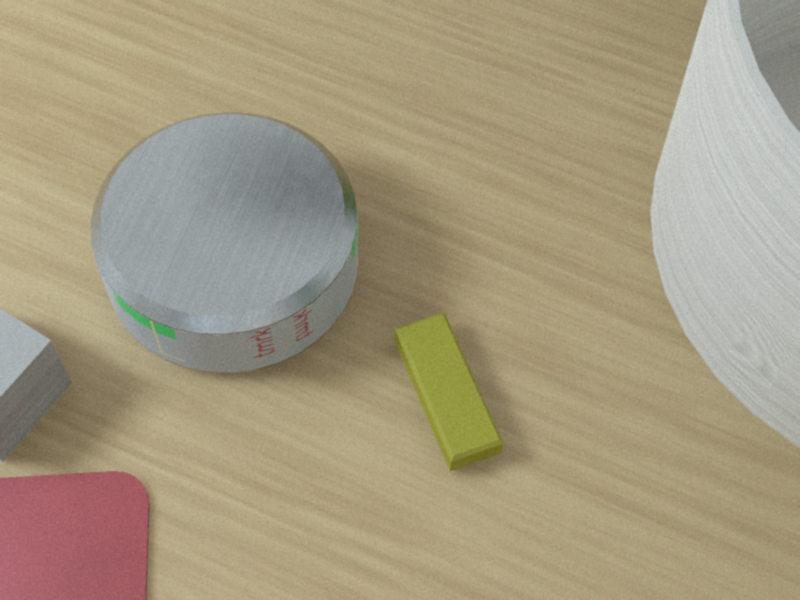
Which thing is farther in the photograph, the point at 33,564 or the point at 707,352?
the point at 707,352

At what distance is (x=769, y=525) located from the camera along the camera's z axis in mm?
370

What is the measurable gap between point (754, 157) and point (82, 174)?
236mm

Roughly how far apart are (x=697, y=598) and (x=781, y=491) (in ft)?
0.150

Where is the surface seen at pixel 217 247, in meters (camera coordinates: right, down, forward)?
(-0.057, -0.016, 0.375)

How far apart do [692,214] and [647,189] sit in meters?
0.063

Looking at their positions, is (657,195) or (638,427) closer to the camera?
(638,427)

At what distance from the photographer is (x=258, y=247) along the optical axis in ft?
1.232

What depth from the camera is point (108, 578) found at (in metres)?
0.356

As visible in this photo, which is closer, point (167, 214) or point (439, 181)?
point (167, 214)

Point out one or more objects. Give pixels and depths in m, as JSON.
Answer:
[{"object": "block", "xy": [448, 392], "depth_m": 0.379}]

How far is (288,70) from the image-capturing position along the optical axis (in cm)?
45.6

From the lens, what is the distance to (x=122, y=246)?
0.375 meters

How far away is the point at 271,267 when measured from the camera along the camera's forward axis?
0.372m

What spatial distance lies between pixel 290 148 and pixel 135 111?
0.082m

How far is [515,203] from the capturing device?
1.404 ft

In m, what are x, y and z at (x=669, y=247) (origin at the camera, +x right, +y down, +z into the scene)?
(0.089, -0.017, 0.399)

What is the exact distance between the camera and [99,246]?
37.7 centimetres
